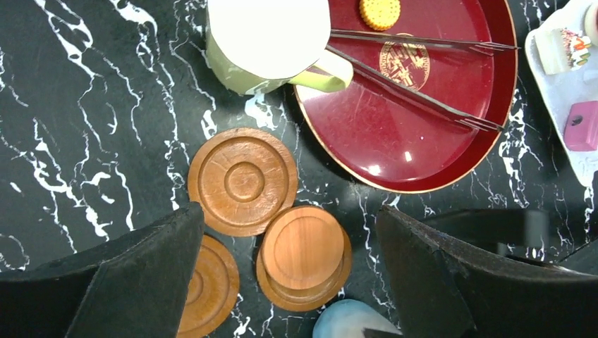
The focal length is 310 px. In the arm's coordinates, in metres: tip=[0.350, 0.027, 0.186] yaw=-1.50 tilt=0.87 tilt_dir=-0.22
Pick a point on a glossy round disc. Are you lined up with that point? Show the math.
Glossy round disc: at (243, 170)
Where the gripper would land, going straight down: (238, 181)
Offset right in the picture ≈ 0.006 m
Offset up in the picture ≈ 0.010 m
Picture right, in the arm's axes = (cos(yaw), sin(yaw)) = (cos(-1.50), sin(-1.50)) = (0.071, -0.997)
Picture up, in the arm's axes = (-sin(yaw), cos(yaw)) = (0.997, 0.071)
Move = offset right × picture right + offset up × picture up = 0.006 × (0.071, -0.997) + 0.010 × (0.997, 0.071) = (0.010, -0.005) m
New position = tip + move = (0.350, 0.027) + (0.010, -0.005) = (0.360, 0.022) m
Distance to move = √(0.010² + (-0.005)²) = 0.011 m
Lined up (within 0.02 m)? 0.011 < 0.02, so yes
